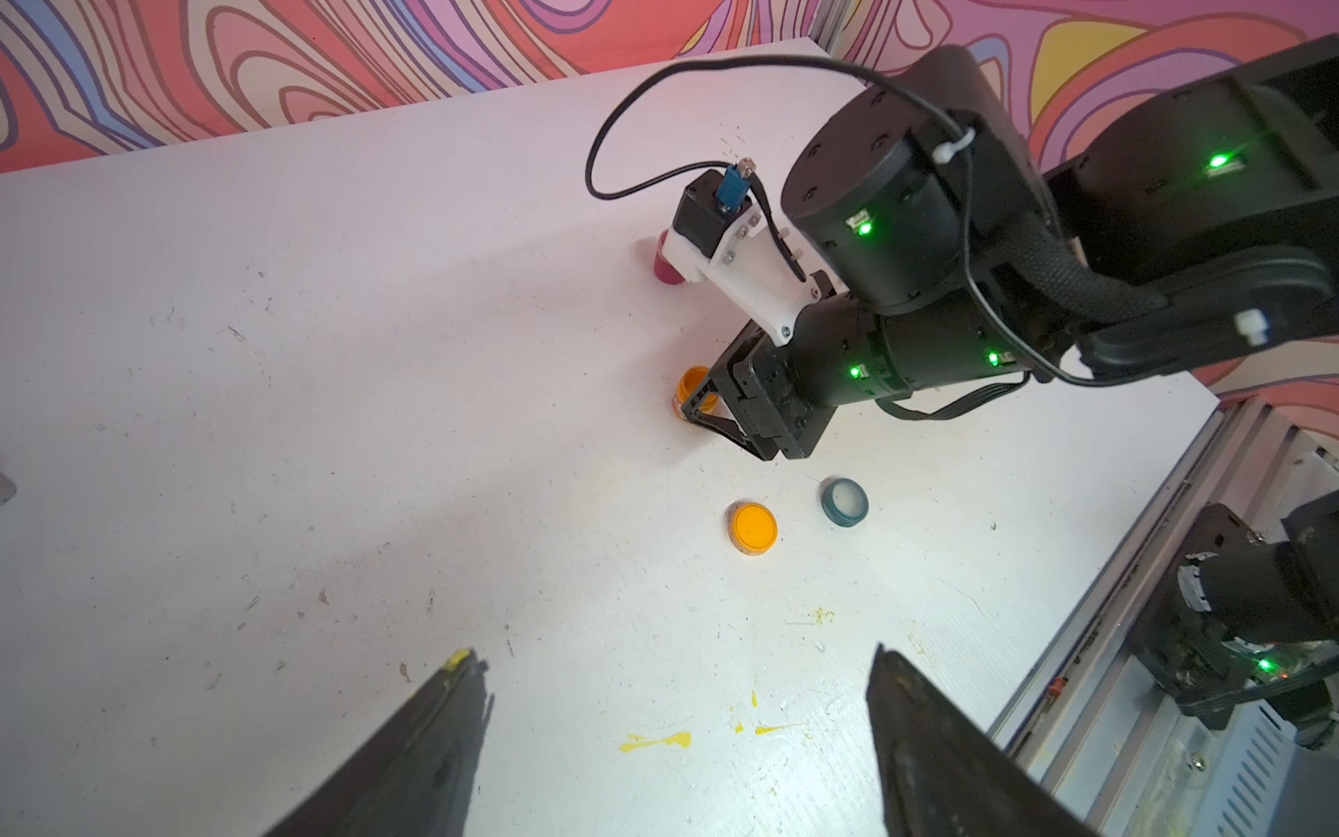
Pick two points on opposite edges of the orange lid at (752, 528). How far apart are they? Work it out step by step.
True size ≈ 3.4 cm
Edge pixels: (734, 510), (770, 546)
Apparent size = sqrt((770 - 734)^2 + (546 - 510)^2) = 51 px
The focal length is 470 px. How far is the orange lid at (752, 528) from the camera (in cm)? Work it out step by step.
Distance from the camera = focal length * true size / apparent size = 470 * 3.4 / 51 = 31.3 cm
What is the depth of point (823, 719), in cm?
29.2
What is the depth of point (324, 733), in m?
0.24
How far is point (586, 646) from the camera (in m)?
0.28
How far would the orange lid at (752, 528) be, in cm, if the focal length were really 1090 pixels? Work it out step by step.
Distance from the camera = focal length * true size / apparent size = 1090 * 3.4 / 51 = 72.7 cm
